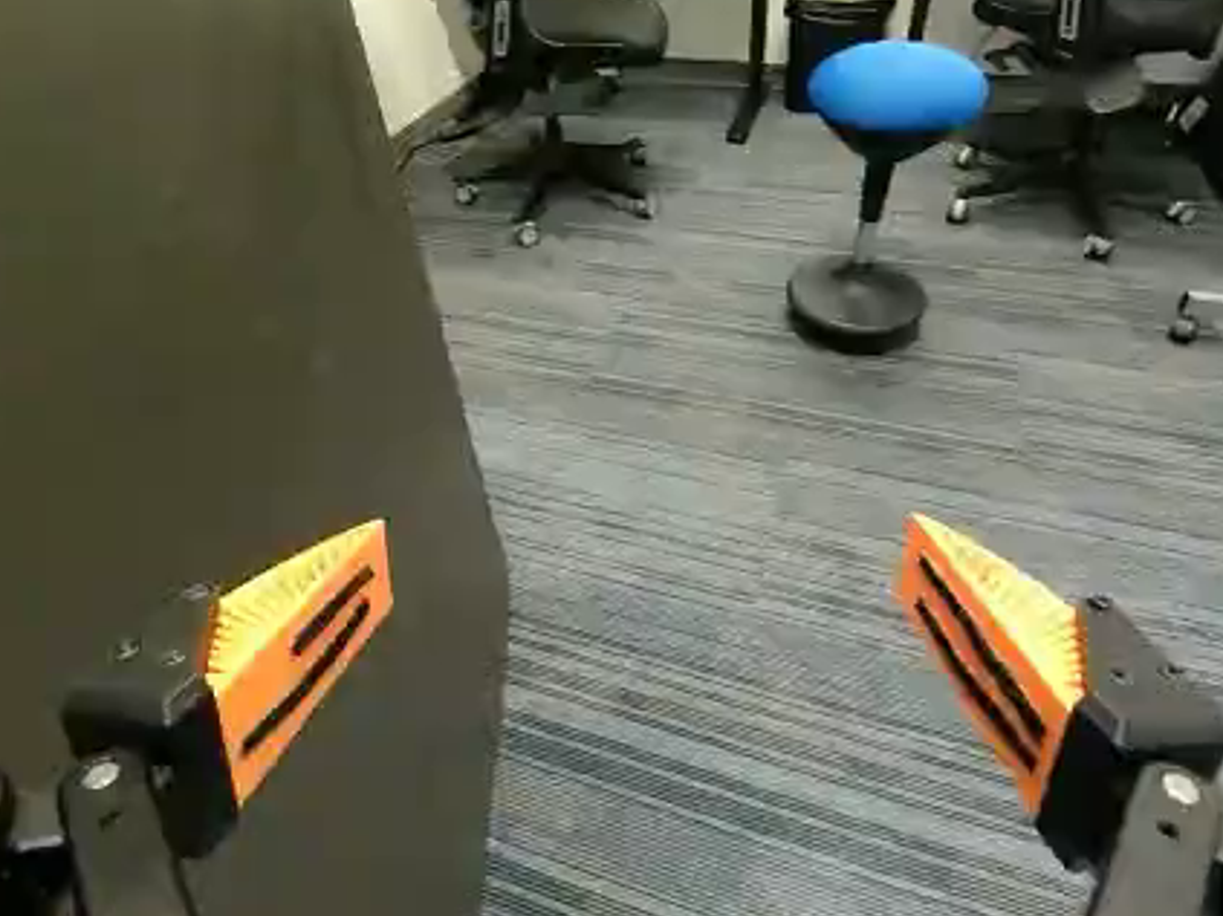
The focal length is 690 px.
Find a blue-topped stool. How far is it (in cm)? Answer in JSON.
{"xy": [894, 96], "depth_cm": 121.8}
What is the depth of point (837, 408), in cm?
144.7
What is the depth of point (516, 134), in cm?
260.8
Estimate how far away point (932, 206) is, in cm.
205.6
